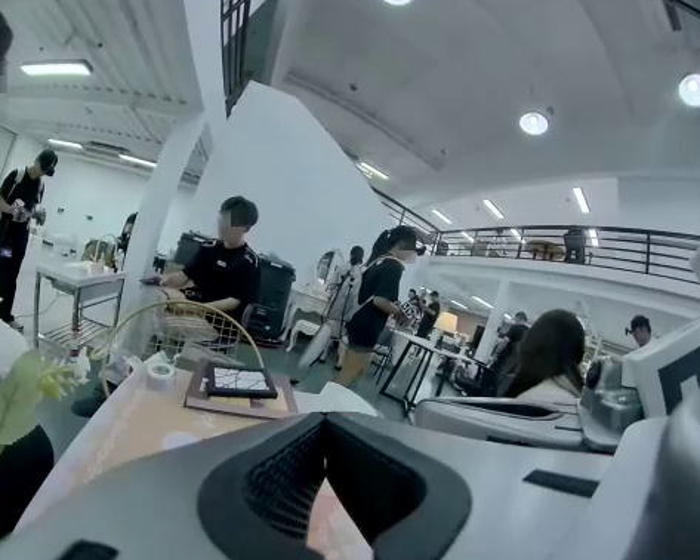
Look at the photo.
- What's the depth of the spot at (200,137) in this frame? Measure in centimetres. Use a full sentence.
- The estimated depth of the spot at (200,137) from the camera is 230.2 centimetres.
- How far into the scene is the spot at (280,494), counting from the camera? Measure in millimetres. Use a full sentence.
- The spot at (280,494) has a depth from the camera of 58 millimetres.
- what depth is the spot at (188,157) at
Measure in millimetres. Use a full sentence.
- The spot at (188,157) appears at a camera distance of 1876 millimetres.
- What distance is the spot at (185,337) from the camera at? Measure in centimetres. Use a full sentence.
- The spot at (185,337) has a depth from the camera of 91.6 centimetres.
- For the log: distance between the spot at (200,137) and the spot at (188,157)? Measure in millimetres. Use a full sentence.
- distance from the spot at (200,137) to the spot at (188,157) is roughly 757 millimetres
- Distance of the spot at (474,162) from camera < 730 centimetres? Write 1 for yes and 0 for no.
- 1
